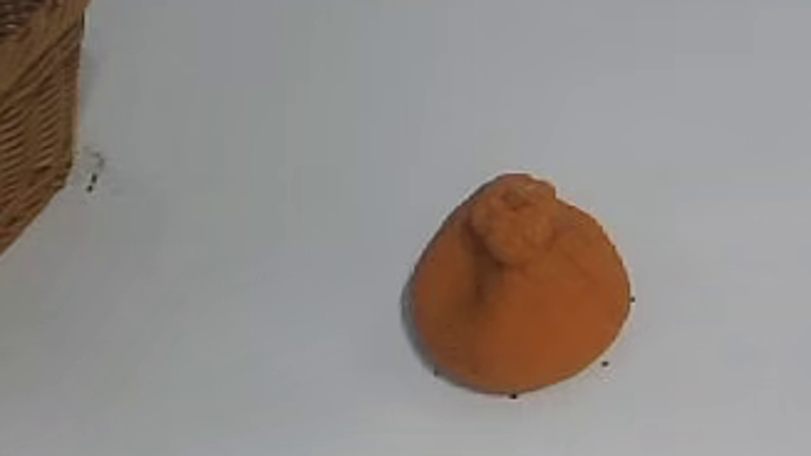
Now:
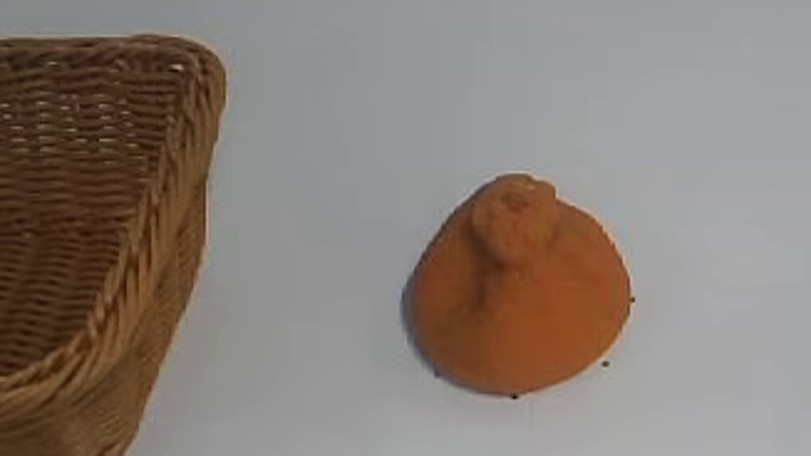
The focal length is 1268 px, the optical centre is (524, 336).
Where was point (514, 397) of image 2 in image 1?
[513, 397]
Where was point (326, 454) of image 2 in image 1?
[324, 453]
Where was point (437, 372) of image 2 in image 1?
[437, 372]
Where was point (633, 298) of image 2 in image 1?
[633, 298]
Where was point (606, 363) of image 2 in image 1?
[606, 362]
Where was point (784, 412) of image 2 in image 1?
[784, 413]
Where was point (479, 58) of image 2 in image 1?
[479, 57]
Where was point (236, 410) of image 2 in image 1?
[235, 408]
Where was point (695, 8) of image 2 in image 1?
[696, 9]
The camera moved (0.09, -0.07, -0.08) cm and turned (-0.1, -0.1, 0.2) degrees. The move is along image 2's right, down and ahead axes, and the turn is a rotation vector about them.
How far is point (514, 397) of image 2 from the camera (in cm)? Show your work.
Match in image 1: (513, 397)
Lens distortion: small
Corrected for the turn = (513, 397) rotated by (0.1, 0.1, -0.2) degrees = (515, 395)
Shift in y = 395 − 397 = -2 px, too small to triangulate
Depth by eye ≈ 47.7 cm
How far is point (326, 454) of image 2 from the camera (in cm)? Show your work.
Match in image 1: (324, 453)
Lens distortion: small
Corrected for the turn = (324, 453) rotated by (0.1, 0.1, -0.2) degrees = (327, 451)
Shift in y = 451 − 454 = -3 px, too small to triangulate
Depth by eye ≈ 46.3 cm
